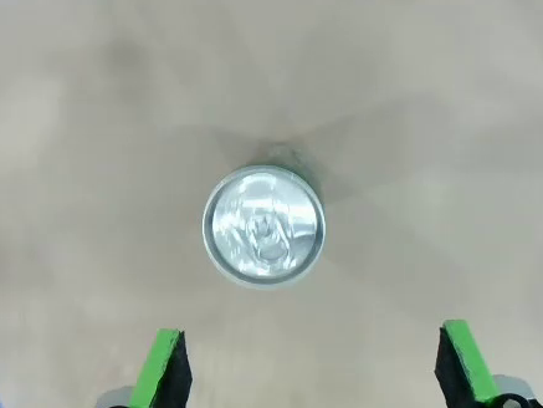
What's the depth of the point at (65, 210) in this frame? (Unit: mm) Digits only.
335

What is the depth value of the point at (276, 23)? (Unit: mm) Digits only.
295

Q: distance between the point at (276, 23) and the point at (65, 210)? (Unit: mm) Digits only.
215

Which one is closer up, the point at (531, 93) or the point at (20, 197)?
point at (531, 93)

